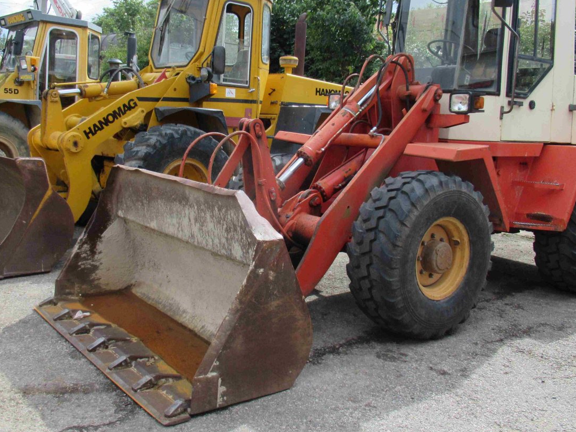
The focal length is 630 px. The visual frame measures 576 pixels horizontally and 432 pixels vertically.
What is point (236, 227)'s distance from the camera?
332cm

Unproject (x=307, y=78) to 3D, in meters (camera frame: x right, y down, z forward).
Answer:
(0.25, -1.77, 7.98)

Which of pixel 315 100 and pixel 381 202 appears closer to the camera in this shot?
pixel 381 202

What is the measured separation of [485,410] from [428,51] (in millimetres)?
2762

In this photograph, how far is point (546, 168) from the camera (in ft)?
16.4

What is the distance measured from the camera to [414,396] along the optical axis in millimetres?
3399

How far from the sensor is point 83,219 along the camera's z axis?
24.5 ft

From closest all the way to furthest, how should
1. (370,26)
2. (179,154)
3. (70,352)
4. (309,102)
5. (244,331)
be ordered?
(244,331) → (70,352) → (179,154) → (309,102) → (370,26)

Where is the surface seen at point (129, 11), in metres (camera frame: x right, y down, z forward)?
(-6.90, -8.90, 26.69)

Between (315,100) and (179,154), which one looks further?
(315,100)

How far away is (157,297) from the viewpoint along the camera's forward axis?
416cm

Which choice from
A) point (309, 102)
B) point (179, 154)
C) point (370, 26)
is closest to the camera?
point (179, 154)

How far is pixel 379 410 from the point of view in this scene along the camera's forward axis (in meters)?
3.23

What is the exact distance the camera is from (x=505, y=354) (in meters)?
4.05

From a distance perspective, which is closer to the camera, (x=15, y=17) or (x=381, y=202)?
(x=381, y=202)

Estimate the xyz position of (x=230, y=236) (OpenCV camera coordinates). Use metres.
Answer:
(-0.31, 0.11, 3.38)

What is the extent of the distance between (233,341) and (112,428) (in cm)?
68

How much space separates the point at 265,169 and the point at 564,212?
2.42 meters

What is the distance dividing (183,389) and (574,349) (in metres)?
2.63

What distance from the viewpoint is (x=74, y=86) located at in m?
8.94

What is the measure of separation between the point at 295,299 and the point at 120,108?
13.0 ft

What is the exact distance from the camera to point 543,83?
4.95 meters

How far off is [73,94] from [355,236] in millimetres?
4902
